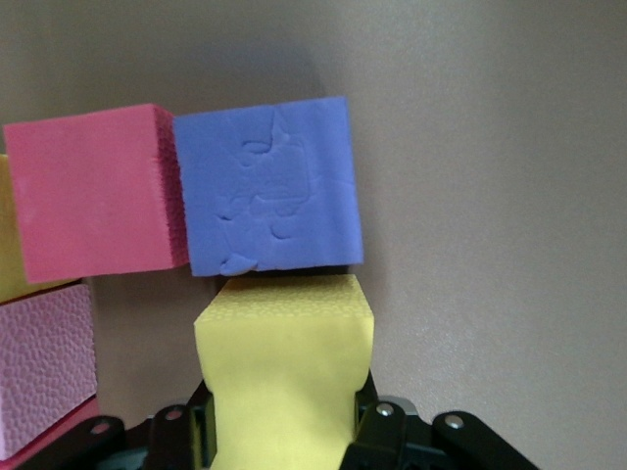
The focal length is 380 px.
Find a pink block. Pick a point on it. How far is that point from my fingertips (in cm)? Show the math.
Where the fingertips would meet: at (290, 374), depth ≈ 16.4 cm
Pink block: at (99, 200), depth ≈ 13.9 cm
Ahead = object depth − fingertip depth = 13.9 − 16.4 = -2.5 cm
Right of the fingertips ≈ -6.9 cm
Down from the fingertips ≈ -7.3 cm
Straight-line distance = √(ahead² + right² + down²) = √((-2.5)² + (-6.9)² + (-7.3)²) = 10.4 cm
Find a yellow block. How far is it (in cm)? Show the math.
Location: (284, 343)
Opposite edges: (203, 372), (366, 372)
Size in pixels = 366 − 203 = 163 px
Actual size ≈ 5.5 cm
Distance = focal length × actual size / size in pixels = 380 × 5.5 / 163 = 12.8 cm
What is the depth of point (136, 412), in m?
0.21
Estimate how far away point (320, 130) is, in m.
0.13
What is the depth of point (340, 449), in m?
0.13
